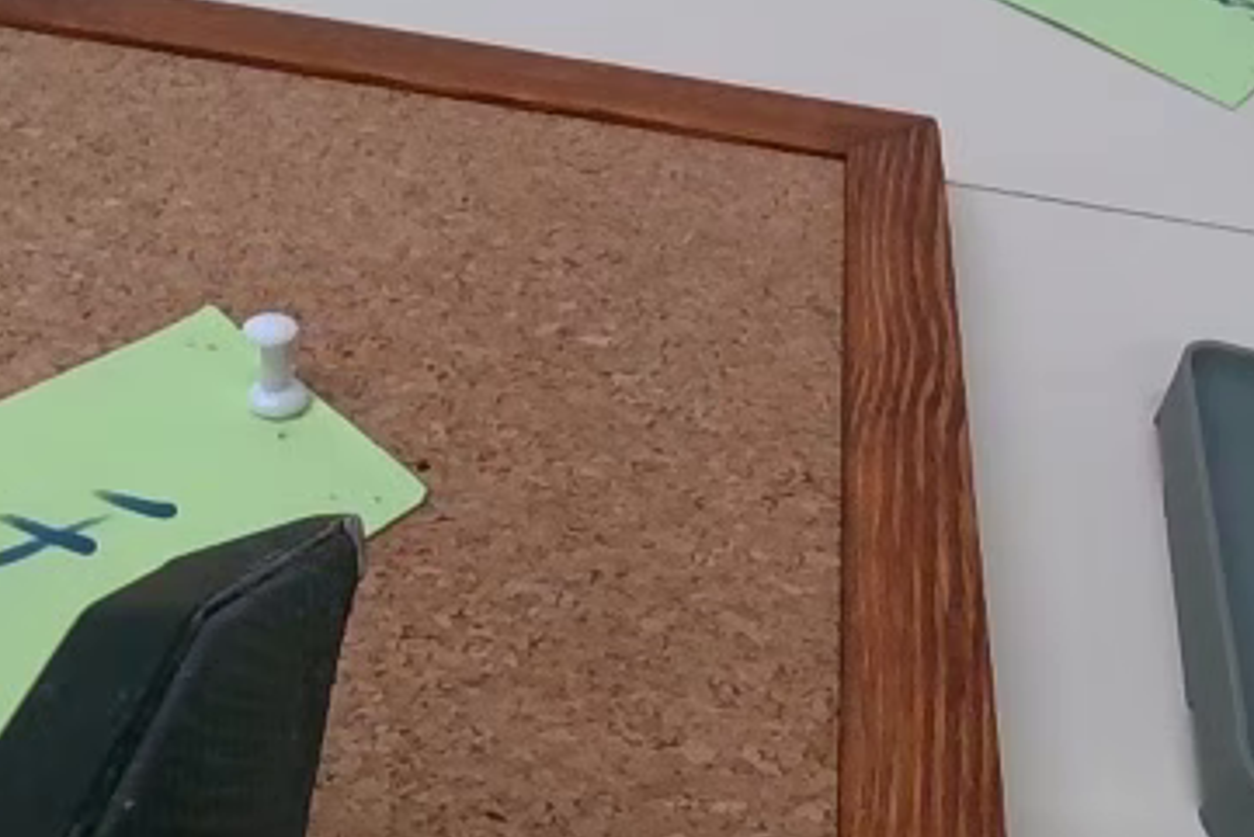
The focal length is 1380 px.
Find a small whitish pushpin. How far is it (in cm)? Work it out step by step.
Position in the image: (276, 397)
Edges: (272, 312), (283, 420)
Size in pixels = √((283 - 272)² + (420 - 312)²) = 109 px
True size ≈ 1.4 cm
Distance from the camera = focal length × true size / size in pixels = 1380 × 1.4 / 109 = 17.7 cm
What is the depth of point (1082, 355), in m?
0.23
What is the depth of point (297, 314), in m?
0.20
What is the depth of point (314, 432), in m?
0.18
